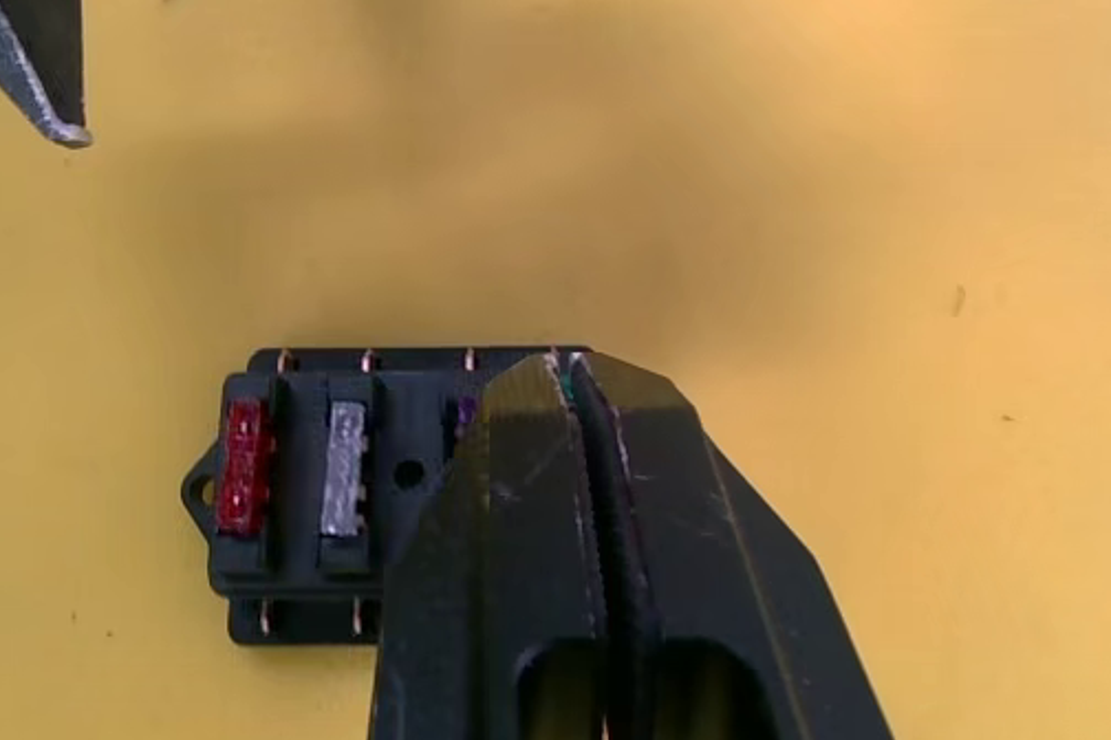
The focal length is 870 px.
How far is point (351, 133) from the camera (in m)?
0.17
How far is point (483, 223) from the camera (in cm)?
16.7
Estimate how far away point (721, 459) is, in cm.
7.4
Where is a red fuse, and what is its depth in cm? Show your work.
Pixel: (241, 505)
Edges: (238, 536), (255, 400)
Span in the image = sqrt((255 - 238)**2 + (536 - 400)**2) = 137 px
Actual span ~ 2.0 cm
Depth = focal length * actual span / span in the image = 870 * 2.0 / 137 = 12.7 cm
